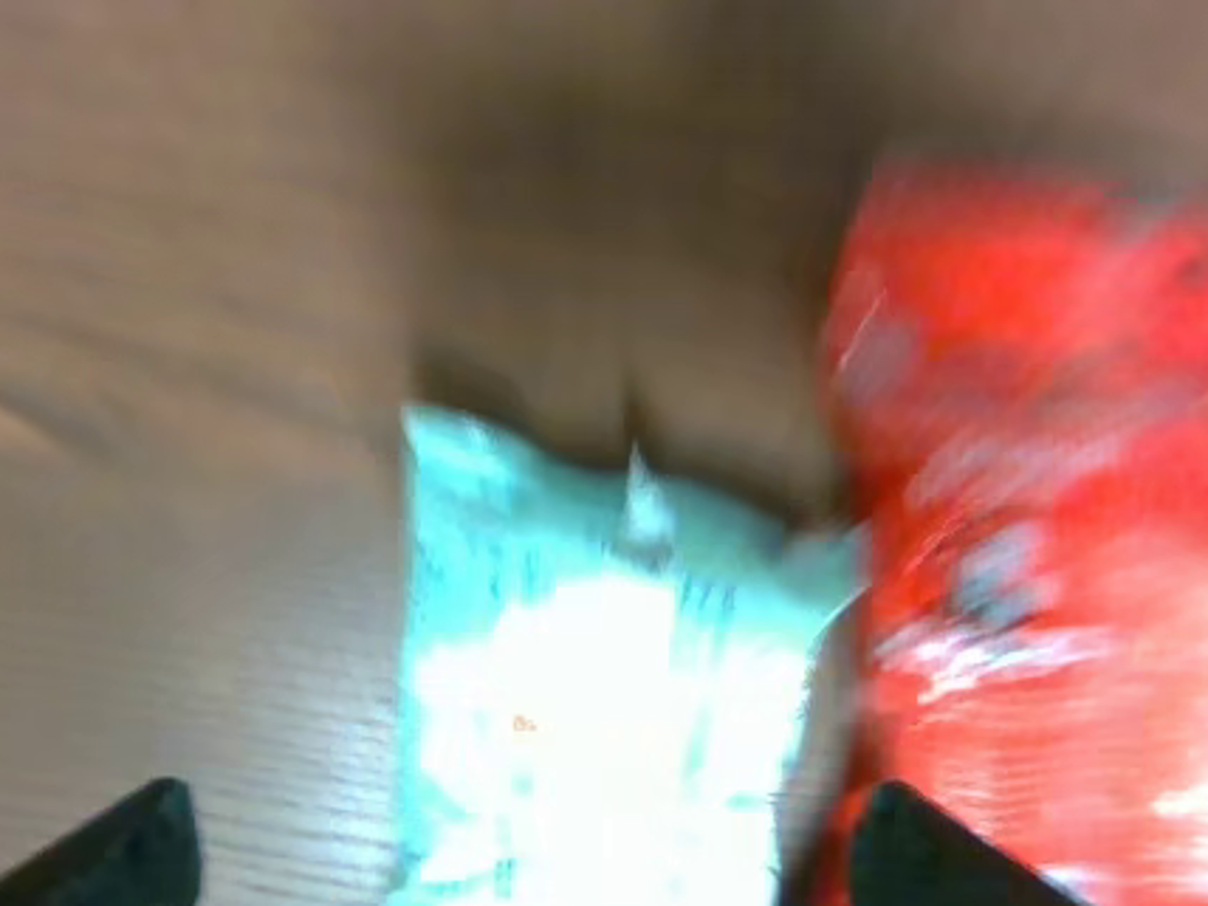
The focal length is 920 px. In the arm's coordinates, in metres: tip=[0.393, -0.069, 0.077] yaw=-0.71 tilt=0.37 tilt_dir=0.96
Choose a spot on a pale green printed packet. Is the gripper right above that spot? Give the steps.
Pale green printed packet: pixel (619, 616)
Going straight down, the gripper lands at: (526, 677)
Offset right in the picture ≈ 0.015 m
Offset up in the picture ≈ 0.010 m
Picture right, in the arm's axes = (cos(yaw), sin(yaw)) = (cos(-0.71), sin(-0.71)) = (0.758, -0.652)
Picture up, in the arm's axes = (-sin(yaw), cos(yaw)) = (0.652, 0.758)
Move = offset right × picture right + offset up × picture up = 0.015 × (0.758, -0.652) + 0.010 × (0.652, 0.758) = (0.018, -0.002) m
Goal = tip + move = (0.393, -0.069) + (0.018, -0.002) = (0.411, -0.071) m
Length of the move = √(0.018² + (-0.002)²) = 0.018 m
Lined up (within 0.02 m)? 0.018 < 0.02, so yes
